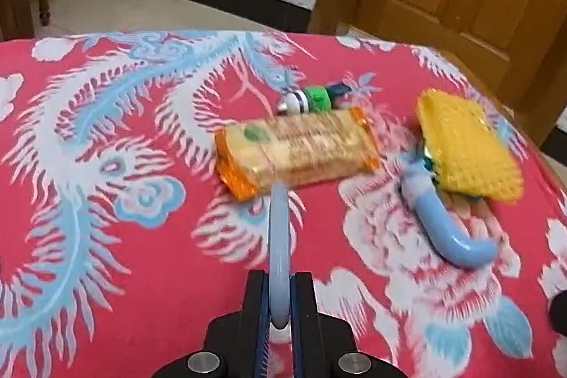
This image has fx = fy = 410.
Any idea how wide the yellow packet at pixel (309, 147) is? 1.6 inches
How far is the yellow packet at pixel (309, 147) from me, looking through this camera? 8.7 inches
